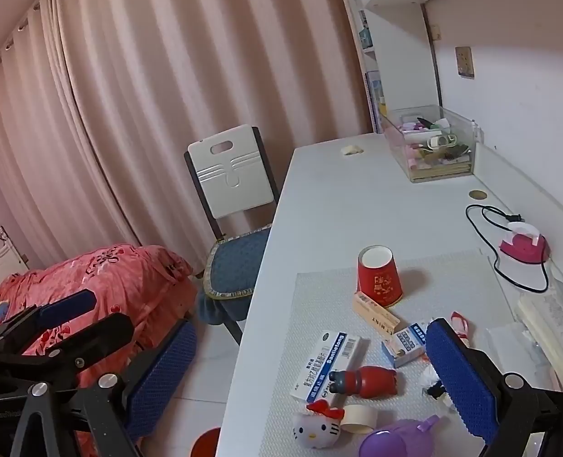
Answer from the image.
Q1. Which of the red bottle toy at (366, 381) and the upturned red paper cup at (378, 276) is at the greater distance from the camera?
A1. the upturned red paper cup

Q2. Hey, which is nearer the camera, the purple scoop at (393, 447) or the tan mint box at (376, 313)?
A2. the purple scoop

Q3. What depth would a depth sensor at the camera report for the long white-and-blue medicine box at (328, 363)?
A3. 32.7 centimetres

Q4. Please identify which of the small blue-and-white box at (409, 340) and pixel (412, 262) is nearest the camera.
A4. the small blue-and-white box at (409, 340)

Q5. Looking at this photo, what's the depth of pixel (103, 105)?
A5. 127.6 centimetres

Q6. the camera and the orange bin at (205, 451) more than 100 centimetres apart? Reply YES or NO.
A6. NO

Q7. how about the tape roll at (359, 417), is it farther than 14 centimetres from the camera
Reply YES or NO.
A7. YES

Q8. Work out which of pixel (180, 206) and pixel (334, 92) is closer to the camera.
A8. pixel (334, 92)

